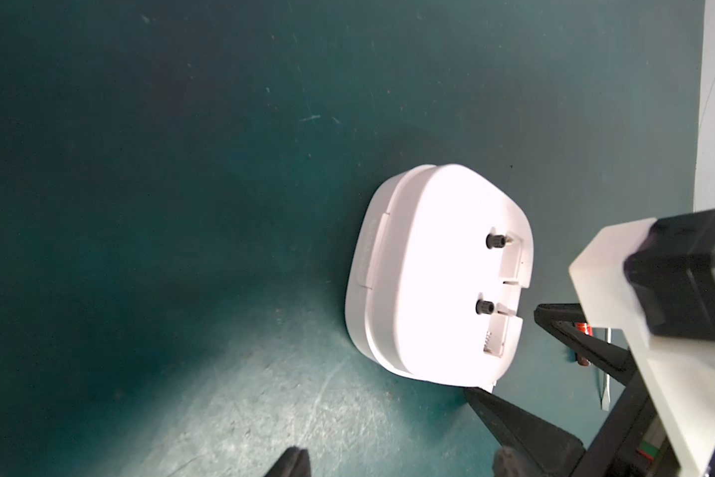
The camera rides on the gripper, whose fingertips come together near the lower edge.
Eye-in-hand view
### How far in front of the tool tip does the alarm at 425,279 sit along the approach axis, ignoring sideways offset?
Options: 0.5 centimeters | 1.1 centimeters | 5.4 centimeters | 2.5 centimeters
5.4 centimeters

